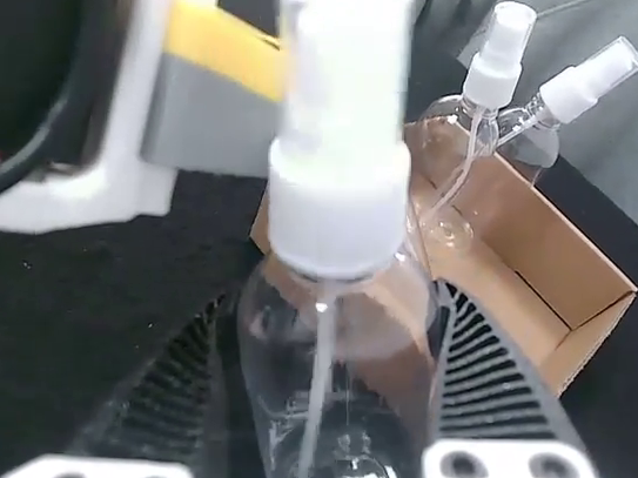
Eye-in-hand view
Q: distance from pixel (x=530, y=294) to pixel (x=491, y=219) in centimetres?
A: 5.5
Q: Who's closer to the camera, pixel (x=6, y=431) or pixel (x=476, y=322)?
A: pixel (x=476, y=322)
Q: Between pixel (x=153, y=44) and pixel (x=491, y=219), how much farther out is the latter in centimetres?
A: 24.6
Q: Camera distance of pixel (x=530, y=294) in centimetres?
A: 33.1
